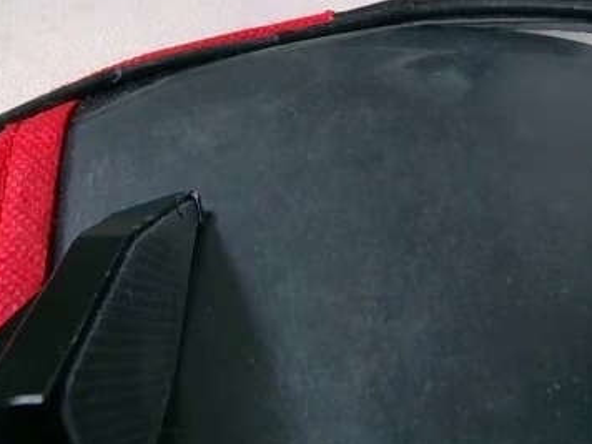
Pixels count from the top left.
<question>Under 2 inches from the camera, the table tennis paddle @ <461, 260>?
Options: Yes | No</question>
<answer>No</answer>
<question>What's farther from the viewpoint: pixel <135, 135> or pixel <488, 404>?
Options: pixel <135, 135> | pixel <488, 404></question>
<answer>pixel <135, 135></answer>
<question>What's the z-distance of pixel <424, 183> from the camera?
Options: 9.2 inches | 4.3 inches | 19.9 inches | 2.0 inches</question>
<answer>4.3 inches</answer>
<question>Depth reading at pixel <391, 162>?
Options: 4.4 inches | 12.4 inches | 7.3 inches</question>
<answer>4.4 inches</answer>
